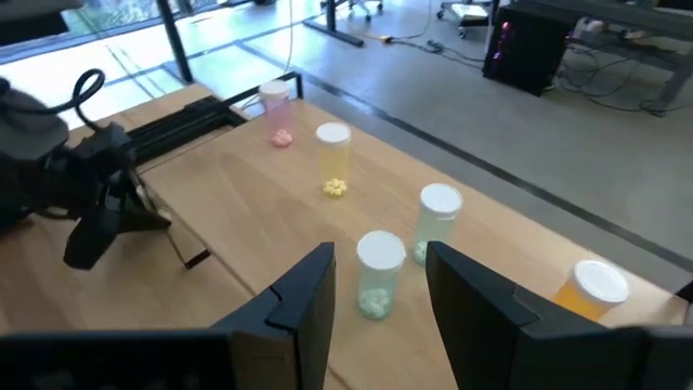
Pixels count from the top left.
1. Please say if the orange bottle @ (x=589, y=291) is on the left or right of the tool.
Right
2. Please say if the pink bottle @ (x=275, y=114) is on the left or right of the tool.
Left
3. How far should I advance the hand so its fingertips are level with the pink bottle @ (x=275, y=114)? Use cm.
Roughly 24.2 cm
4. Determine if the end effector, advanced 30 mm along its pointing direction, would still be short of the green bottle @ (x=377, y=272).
Yes
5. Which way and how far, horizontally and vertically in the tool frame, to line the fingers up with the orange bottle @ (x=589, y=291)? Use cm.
Right by 11.0 cm; down by 5.2 cm
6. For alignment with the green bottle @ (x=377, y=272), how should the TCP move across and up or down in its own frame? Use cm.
Right by 0.2 cm; down by 4.9 cm
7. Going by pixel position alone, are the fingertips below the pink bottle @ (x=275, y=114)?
Yes
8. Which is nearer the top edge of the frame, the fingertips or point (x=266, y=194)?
Point (x=266, y=194)
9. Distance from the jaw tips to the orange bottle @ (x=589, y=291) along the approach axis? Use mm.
Roughly 53 mm
